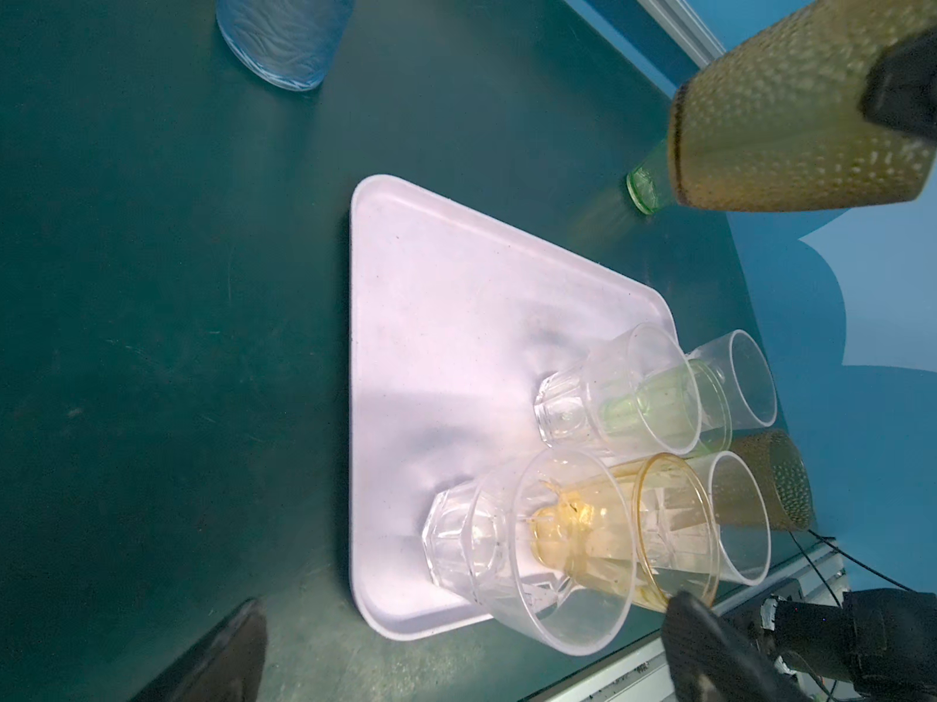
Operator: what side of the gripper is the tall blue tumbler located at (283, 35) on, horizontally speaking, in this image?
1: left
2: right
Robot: 1
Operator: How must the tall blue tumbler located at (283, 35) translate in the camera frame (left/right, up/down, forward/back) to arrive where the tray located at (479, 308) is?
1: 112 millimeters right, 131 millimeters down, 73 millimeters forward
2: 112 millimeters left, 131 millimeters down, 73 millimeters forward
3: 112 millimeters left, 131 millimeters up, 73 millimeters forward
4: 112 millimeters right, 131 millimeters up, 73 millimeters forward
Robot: 1
